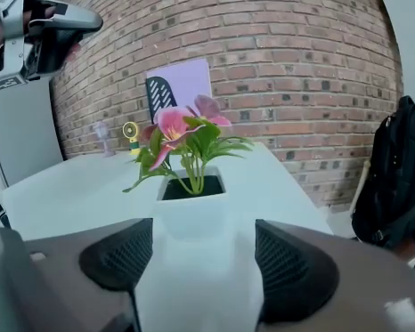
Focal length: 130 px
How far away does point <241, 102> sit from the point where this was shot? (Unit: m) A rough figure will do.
0.50
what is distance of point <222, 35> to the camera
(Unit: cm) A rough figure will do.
39
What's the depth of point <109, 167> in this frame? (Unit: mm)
471
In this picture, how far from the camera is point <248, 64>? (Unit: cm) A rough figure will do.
43
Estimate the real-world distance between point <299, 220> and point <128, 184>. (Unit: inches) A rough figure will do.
15
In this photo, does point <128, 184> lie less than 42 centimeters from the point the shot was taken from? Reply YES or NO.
YES
